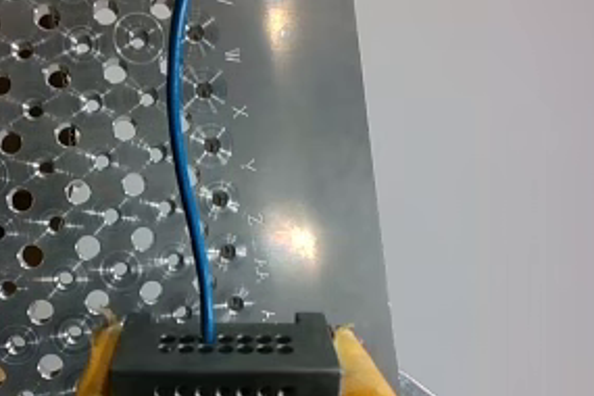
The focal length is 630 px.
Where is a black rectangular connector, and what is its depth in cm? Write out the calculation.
Pixel: (269, 372)
Endpoints: (111, 365), (338, 363)
Span in the image = √((338 - 111)² + (365 - 363)²) = 227 px
Physical span ≈ 3.9 cm
Distance = focal length × physical span / span in the image = 630 × 3.9 / 227 = 10.8 cm
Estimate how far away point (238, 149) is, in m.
0.232
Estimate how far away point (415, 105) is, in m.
0.256
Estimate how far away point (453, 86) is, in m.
0.258
